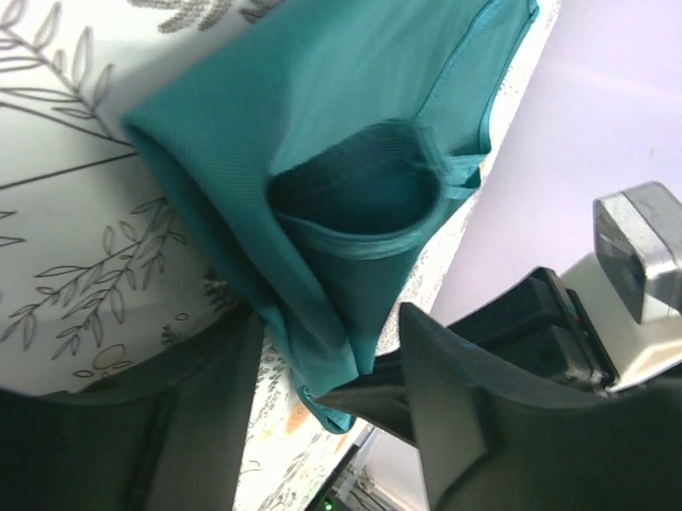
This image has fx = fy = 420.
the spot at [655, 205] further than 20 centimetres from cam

No

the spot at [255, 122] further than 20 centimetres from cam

No

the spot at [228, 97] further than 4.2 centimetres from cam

Yes

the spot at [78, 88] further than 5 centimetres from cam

Yes

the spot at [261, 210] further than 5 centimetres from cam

Yes

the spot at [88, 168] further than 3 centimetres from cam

Yes

